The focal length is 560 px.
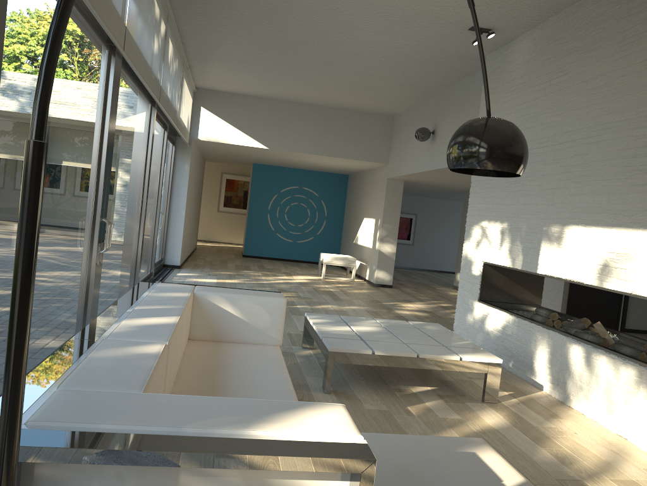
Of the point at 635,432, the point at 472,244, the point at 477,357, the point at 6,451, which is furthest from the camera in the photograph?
the point at 472,244

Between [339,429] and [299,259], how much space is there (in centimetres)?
1197

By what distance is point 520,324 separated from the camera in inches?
187

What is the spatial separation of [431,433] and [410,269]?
38.7 ft

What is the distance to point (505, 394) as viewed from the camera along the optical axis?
13.5 feet

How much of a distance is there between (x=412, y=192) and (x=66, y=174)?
11074 mm

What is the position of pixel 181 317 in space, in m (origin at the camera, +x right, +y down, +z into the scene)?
(-0.62, 0.36, 2.43)

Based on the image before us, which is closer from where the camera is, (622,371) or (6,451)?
(6,451)

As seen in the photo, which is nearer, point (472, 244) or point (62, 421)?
point (62, 421)

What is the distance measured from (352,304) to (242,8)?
4.02 meters

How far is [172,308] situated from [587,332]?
3222 millimetres

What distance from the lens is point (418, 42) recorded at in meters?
5.80

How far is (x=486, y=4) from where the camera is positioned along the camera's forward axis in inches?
183

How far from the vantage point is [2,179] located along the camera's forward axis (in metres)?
2.18

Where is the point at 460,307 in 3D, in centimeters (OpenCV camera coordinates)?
(146, 77, 596)

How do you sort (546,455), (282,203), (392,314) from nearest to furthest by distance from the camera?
(546,455) → (392,314) → (282,203)

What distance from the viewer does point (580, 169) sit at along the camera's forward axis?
4.15 metres

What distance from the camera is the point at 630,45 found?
374 cm

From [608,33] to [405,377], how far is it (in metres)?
2.90

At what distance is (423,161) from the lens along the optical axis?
26.8ft

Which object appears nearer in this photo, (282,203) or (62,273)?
(62,273)

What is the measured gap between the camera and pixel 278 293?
3416 millimetres

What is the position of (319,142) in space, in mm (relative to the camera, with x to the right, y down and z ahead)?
(-72, -1620, 9764)
